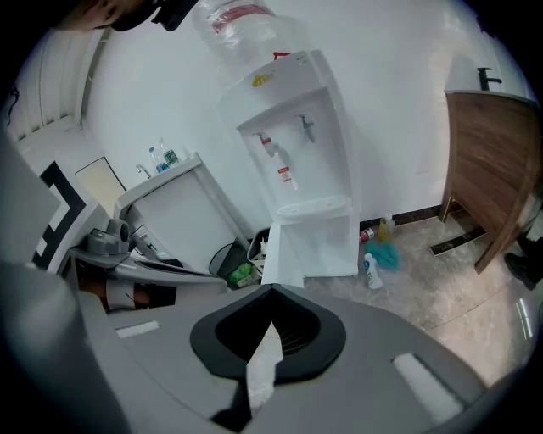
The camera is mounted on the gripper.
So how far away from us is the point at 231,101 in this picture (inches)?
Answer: About 9.7 in from the camera.
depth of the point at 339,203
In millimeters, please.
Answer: It's about 330 mm away.
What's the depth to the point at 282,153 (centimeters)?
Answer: It's 32.9 cm away.
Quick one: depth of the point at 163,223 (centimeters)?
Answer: Roughly 48.5 cm.
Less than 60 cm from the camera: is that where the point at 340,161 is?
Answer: yes
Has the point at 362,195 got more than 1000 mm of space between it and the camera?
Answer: no
